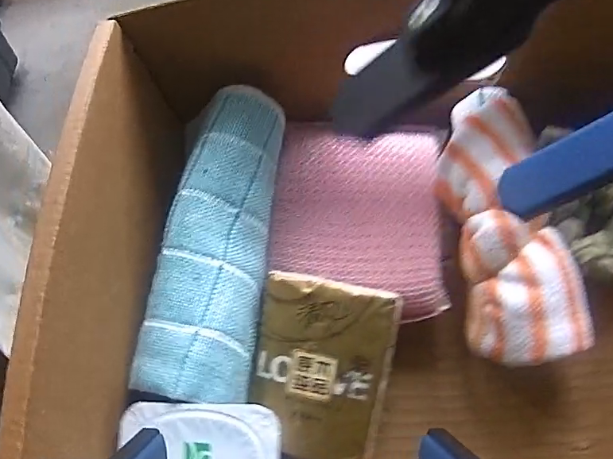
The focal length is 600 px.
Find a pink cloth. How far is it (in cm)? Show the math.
Location: (355, 206)
Edge pixels: (273, 215), (438, 229)
Size in the image = √((438 - 273)² + (229 - 215)²) = 166 px
Actual size ≈ 7.5 cm
Depth = focal length × actual size / size in the image = 600 × 7.5 / 166 = 27.1 cm
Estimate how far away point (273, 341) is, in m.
0.24
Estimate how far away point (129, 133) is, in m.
0.25
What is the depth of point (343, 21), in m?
0.24
